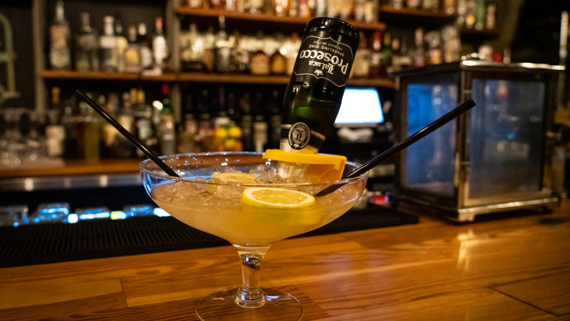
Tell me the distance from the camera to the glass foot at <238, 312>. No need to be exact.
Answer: 499 mm.
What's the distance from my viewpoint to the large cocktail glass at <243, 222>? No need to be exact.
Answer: 467 mm.
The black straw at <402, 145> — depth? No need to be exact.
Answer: 493 mm.
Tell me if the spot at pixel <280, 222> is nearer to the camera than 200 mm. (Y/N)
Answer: N.
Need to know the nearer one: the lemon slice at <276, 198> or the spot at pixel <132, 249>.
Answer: The lemon slice at <276, 198>.
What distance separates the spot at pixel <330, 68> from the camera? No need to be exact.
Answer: 521 mm.
